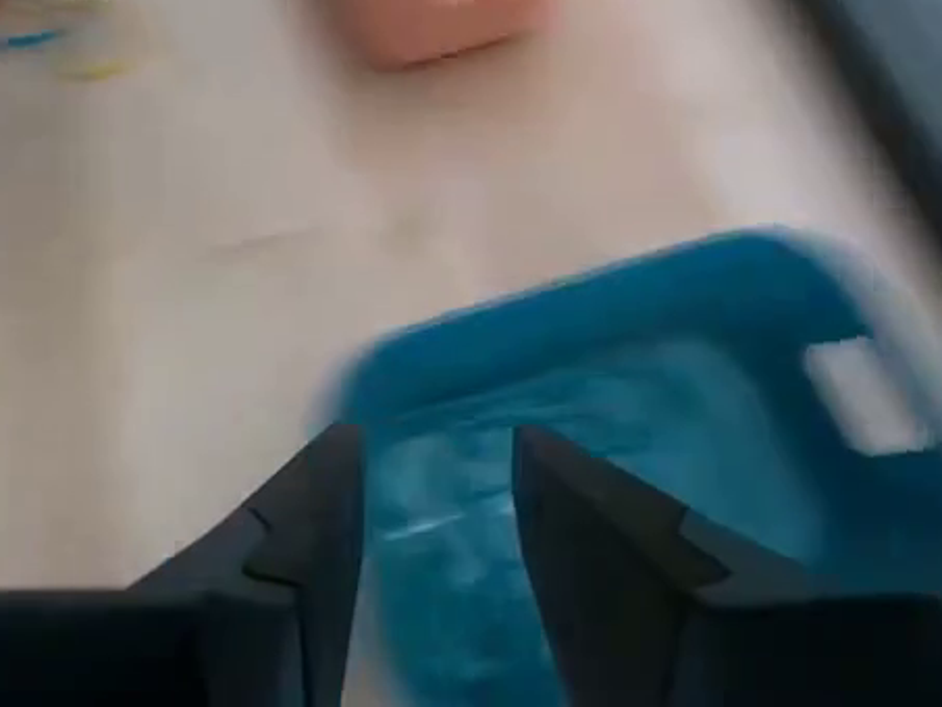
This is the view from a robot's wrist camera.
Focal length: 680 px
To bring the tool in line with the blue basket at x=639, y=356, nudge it right.
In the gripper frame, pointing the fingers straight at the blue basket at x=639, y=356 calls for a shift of 3.0 inches right and 1.2 inches down.
